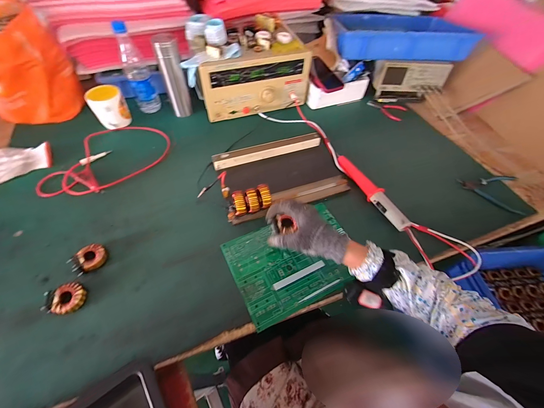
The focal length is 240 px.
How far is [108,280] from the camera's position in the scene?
0.447 metres

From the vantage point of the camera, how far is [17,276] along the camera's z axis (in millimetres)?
441

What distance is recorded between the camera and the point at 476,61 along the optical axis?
2.334ft

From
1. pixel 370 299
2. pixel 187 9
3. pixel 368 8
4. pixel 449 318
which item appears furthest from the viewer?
pixel 368 8

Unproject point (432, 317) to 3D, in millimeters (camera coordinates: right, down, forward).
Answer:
(239, 168, 355)

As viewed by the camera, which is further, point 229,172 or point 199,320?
point 229,172

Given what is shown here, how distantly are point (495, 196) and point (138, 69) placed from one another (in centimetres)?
97.4

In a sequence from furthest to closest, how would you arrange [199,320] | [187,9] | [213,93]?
1. [187,9]
2. [213,93]
3. [199,320]

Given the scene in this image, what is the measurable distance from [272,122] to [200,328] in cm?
57.0

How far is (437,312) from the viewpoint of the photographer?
347 mm

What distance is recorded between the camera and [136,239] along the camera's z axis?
506 millimetres

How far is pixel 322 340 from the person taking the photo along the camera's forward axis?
50.0 centimetres

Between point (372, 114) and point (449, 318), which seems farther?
point (372, 114)

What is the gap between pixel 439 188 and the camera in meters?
0.677

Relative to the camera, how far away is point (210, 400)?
712 millimetres

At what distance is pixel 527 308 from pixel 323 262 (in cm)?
83.6

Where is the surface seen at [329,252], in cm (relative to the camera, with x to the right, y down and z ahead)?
(8.8, 7.4, 36.6)

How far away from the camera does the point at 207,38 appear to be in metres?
0.639

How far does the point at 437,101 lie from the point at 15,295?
44.02 inches

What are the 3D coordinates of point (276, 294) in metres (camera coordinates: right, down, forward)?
(0.008, 0.166, 0.442)

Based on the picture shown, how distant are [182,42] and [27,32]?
0.351 m

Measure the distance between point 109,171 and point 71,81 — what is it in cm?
35.6

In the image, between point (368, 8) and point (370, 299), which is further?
point (368, 8)
